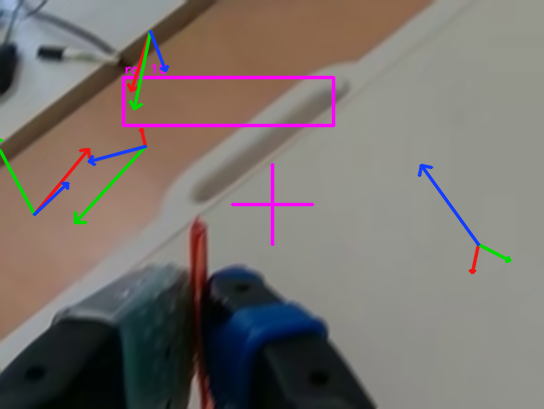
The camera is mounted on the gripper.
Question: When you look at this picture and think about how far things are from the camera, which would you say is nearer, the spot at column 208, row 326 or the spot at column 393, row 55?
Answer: spot at column 208, row 326

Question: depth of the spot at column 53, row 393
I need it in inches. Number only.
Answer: 3.3

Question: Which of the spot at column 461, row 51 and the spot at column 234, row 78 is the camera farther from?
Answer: spot at column 234, row 78

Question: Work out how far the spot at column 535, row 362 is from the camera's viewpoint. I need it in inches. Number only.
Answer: 10.2

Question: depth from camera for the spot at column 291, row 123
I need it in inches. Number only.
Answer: 15.5

